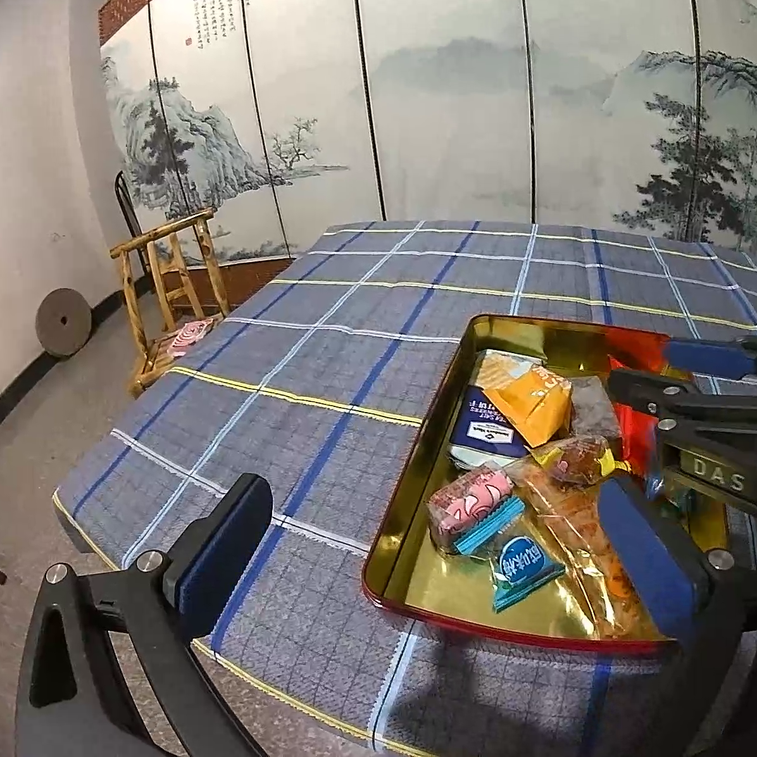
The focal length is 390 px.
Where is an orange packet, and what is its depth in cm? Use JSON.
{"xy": [533, 401], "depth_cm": 24.0}
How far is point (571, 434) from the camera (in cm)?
23.8
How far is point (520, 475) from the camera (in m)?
0.216
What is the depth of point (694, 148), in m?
0.807
